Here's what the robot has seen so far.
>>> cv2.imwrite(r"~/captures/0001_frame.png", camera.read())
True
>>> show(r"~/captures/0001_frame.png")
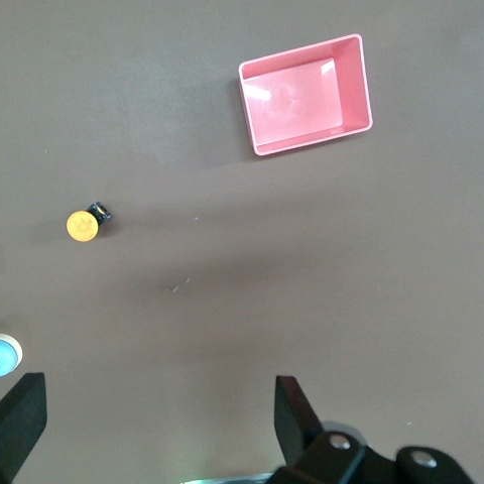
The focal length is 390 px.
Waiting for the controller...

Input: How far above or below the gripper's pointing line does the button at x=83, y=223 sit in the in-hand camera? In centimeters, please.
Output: up by 4.7
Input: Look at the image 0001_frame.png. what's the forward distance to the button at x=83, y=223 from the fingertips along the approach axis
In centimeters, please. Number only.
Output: 33.3
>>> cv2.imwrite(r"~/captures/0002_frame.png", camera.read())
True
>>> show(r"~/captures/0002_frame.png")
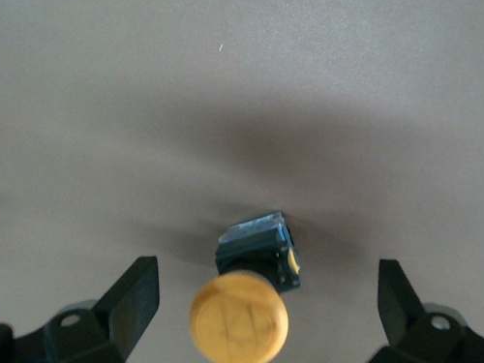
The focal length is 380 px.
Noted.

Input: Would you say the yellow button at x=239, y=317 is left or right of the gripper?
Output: left
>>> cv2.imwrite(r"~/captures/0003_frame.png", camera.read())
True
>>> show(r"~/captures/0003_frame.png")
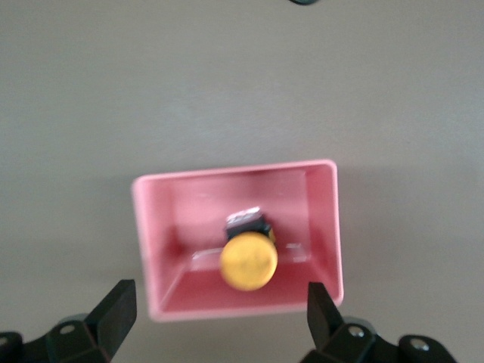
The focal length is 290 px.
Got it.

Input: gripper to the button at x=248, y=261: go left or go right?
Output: right
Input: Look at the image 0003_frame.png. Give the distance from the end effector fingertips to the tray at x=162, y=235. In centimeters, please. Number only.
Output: 10.2
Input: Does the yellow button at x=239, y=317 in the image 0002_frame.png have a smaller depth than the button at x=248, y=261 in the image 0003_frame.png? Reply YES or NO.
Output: YES.
